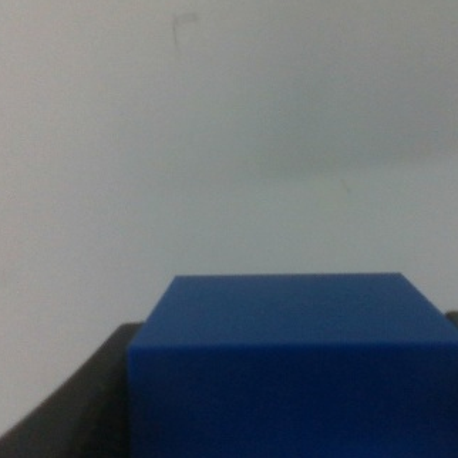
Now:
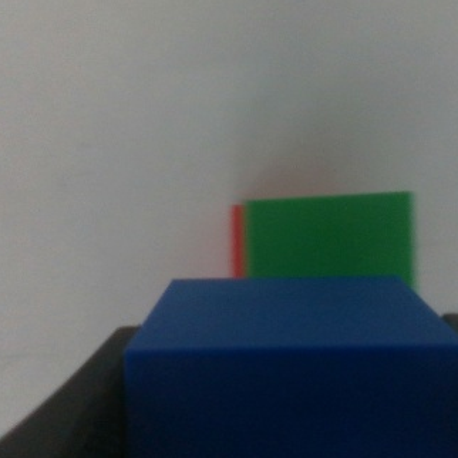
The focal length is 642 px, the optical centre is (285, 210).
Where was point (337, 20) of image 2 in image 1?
out of view
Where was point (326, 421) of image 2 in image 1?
moved
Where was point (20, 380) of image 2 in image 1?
out of view
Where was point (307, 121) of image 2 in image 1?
out of view
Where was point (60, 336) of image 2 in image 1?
out of view
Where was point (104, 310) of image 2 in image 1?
out of view
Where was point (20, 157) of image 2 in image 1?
out of view
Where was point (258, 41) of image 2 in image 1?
out of view
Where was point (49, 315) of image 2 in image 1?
out of view
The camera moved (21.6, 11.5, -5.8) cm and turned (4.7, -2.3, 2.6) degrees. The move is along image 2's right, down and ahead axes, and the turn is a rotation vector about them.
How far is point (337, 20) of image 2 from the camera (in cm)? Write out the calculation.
Match in image 1: out of view, so can't triangulate
Estimated depth ≈ 29.2 cm
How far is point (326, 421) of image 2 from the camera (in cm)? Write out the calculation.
Match in image 1: it moved, so can't triangulate
Estimated depth ≈ 10.3 cm
